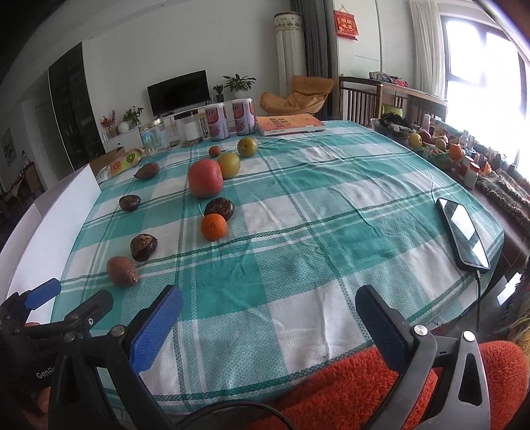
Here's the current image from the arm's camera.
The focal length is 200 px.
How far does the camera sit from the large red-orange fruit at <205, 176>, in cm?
31.0
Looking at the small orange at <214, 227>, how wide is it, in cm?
3.6
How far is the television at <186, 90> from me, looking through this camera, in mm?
2203
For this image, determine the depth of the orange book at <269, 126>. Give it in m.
0.586
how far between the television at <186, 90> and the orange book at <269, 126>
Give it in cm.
253.5
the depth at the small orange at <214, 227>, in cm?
25.4
